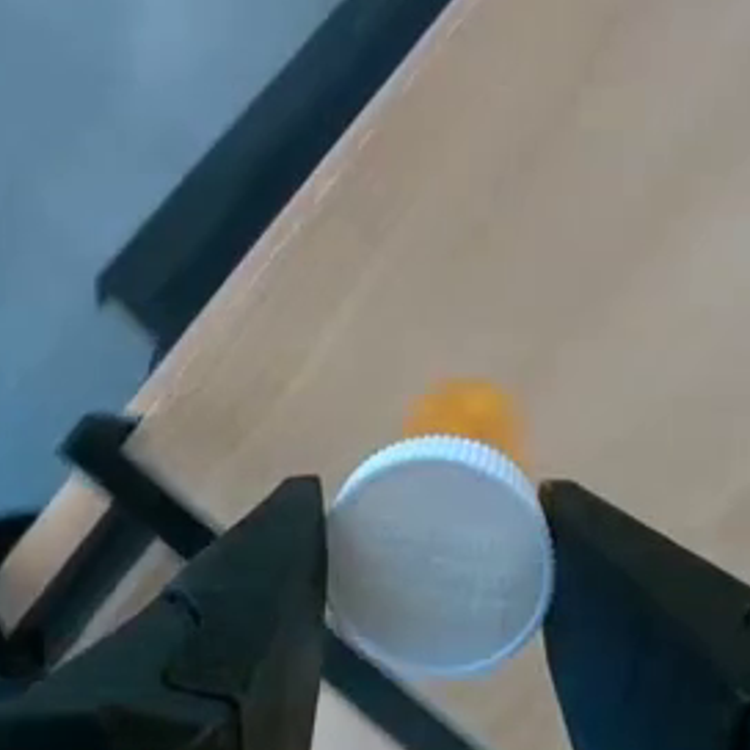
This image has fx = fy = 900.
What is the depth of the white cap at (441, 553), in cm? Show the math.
Real span ≈ 2.6 cm
Opposite edges: (441, 437), (441, 674)
Apparent span = 674 - 437 = 237 px
Depth = focal length · real span / apparent span = 900 · 2.6 / 237 = 9.9 cm
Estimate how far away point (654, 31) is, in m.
0.229
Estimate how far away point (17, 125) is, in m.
1.290
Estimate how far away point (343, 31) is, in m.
0.750
